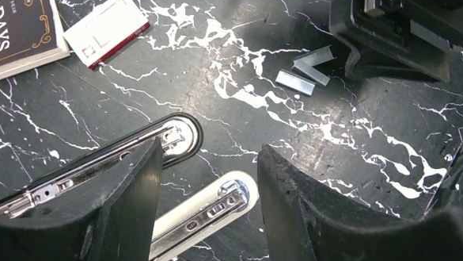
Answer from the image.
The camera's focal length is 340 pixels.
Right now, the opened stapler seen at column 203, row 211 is 6.3 inches from the gripper tips.
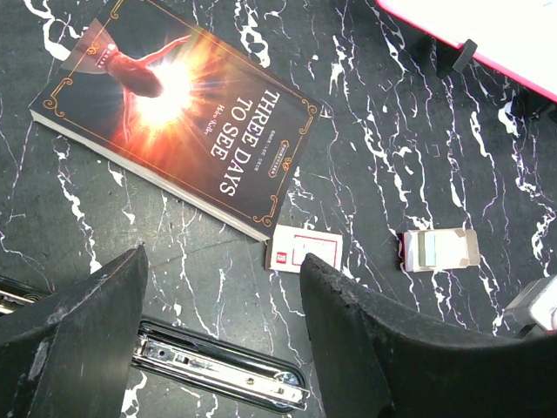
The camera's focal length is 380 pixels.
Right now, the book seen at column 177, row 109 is 7.7 inches from the gripper tips.
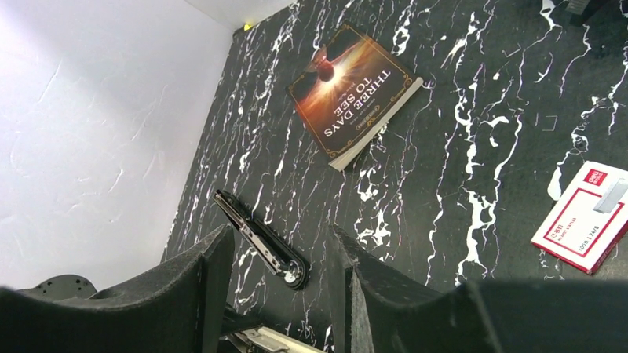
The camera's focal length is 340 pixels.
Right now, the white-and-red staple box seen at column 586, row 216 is 8.8 inches from the gripper tips.
